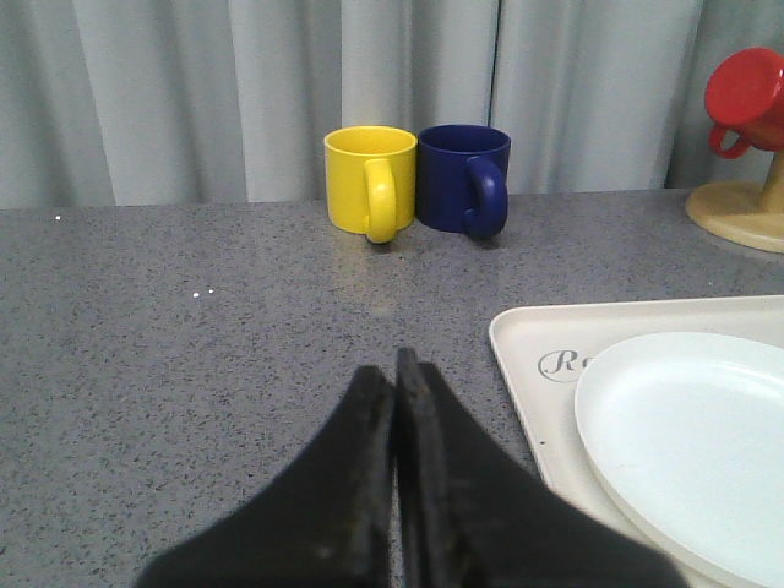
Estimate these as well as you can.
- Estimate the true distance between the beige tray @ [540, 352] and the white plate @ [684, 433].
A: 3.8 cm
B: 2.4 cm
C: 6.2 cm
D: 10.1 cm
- D
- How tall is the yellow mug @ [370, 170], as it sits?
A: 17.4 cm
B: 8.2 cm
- B
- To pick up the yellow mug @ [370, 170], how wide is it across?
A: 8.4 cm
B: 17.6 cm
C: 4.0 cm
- A
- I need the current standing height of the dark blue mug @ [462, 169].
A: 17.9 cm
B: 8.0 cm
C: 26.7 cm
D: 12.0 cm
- B
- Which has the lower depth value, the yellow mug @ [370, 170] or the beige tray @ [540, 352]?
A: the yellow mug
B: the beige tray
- B
